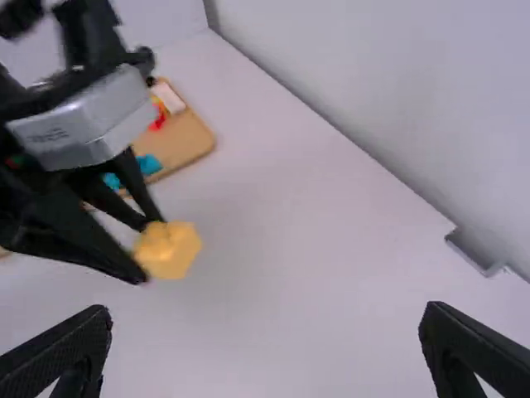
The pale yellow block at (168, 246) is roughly 0.036 m across.
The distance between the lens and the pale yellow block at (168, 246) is 0.197 m.
